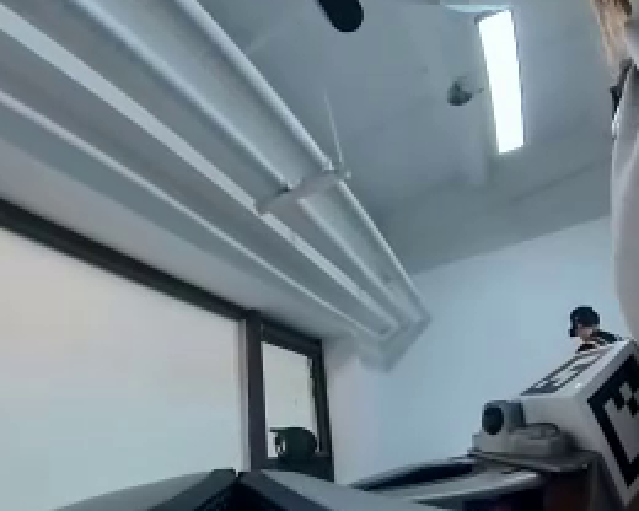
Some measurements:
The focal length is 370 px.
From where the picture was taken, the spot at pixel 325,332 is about 2.72 metres away.
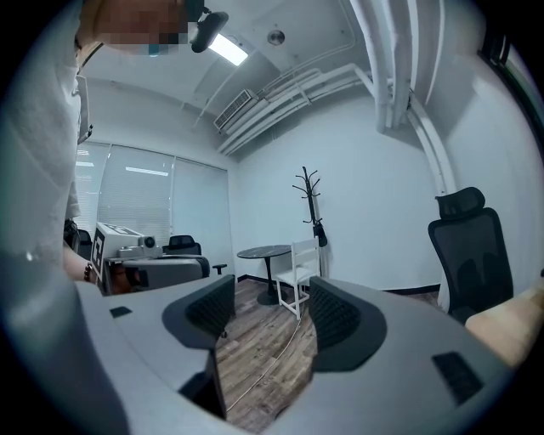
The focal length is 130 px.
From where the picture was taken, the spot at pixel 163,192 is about 1.78 metres away.
